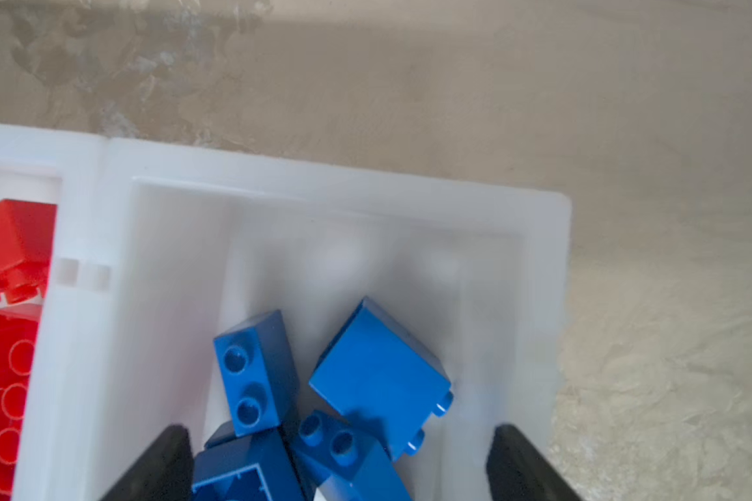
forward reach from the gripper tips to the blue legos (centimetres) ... 4.7
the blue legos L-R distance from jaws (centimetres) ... right: 1.0
